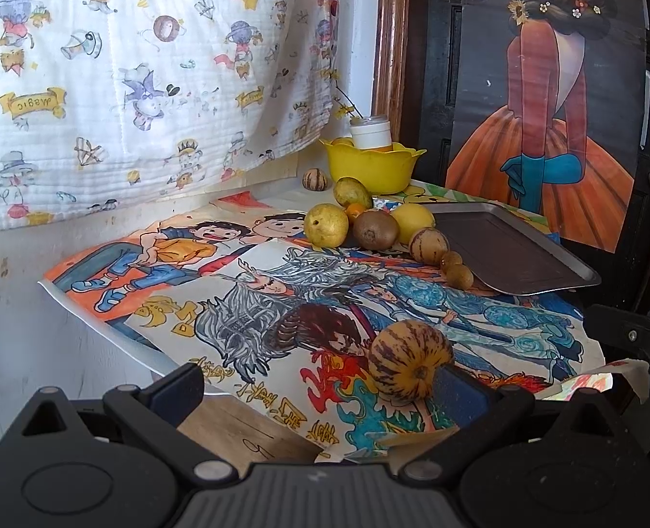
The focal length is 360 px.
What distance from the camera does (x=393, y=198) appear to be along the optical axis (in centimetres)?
72.8

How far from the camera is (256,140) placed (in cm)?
55.5

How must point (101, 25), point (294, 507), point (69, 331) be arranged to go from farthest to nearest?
point (69, 331), point (101, 25), point (294, 507)

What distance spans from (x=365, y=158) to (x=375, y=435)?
0.554 m

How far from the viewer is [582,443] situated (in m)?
0.053

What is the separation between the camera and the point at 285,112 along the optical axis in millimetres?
597

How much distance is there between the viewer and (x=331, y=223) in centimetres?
40.7

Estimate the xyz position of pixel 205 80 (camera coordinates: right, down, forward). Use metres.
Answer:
(-0.144, -0.227, 0.380)

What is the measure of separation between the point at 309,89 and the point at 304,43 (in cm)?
9.4

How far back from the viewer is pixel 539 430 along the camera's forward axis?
0.253 ft

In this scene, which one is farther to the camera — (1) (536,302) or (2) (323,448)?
(1) (536,302)

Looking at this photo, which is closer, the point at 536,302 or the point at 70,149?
the point at 70,149

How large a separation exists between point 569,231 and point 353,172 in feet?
2.366

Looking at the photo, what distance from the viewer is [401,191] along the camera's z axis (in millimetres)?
728

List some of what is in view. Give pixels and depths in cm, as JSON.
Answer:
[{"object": "scalloped yellow bowl", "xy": [371, 163], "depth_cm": 65.5}, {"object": "speckled pear", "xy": [325, 225], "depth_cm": 40.6}, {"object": "flat metal tray", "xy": [509, 253], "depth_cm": 46.4}, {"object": "glossy lemon", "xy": [413, 220], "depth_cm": 45.2}, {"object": "striped melon", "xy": [410, 360], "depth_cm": 19.7}, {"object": "fuzzy kiwi", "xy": [376, 230], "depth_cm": 41.9}]

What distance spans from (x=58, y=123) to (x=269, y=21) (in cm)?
33.4

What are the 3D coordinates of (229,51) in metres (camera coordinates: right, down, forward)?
(-0.122, -0.278, 0.397)

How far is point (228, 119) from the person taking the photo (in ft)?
1.440
